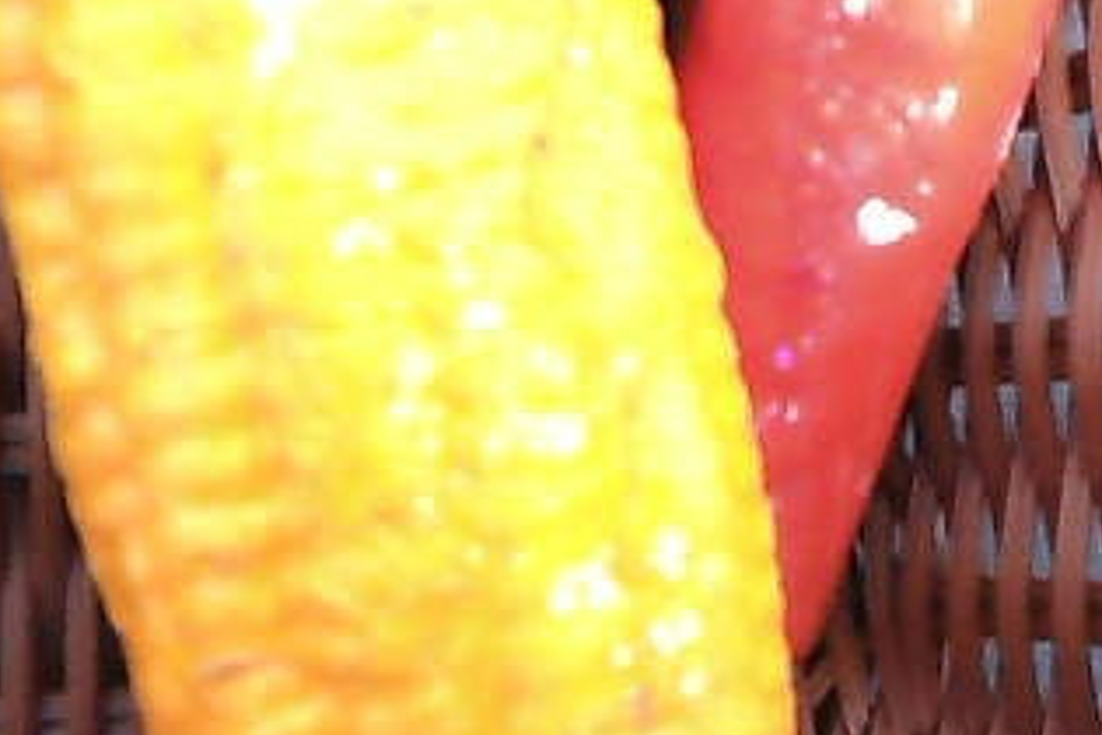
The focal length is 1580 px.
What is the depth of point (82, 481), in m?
0.092
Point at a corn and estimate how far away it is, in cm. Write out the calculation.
Pixel: (418, 484)
Opposite edges: (84, 546), (744, 385)
Apparent span = sqrt((744 - 84)^2 + (546 - 385)^2) = 679 px
Actual span ≈ 4.0 cm
Depth = focal length * actual span / apparent span = 1580 * 4.0 / 679 = 9.3 cm
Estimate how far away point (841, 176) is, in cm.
12.7
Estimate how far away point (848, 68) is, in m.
0.123
